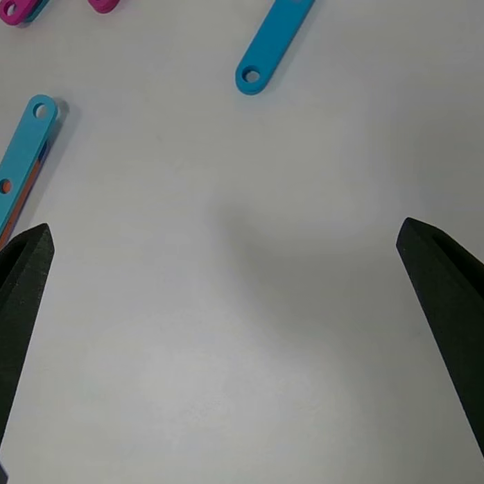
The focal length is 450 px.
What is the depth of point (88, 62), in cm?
27.8
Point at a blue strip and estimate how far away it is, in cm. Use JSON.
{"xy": [268, 50], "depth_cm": 24.3}
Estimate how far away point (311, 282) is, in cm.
23.3
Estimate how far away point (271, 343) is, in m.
0.235
